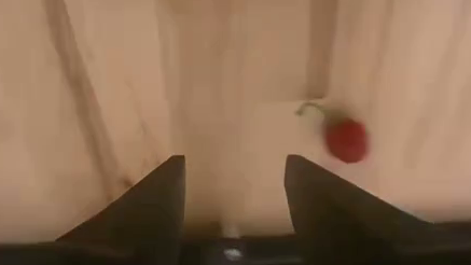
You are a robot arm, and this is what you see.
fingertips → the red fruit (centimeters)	11.9
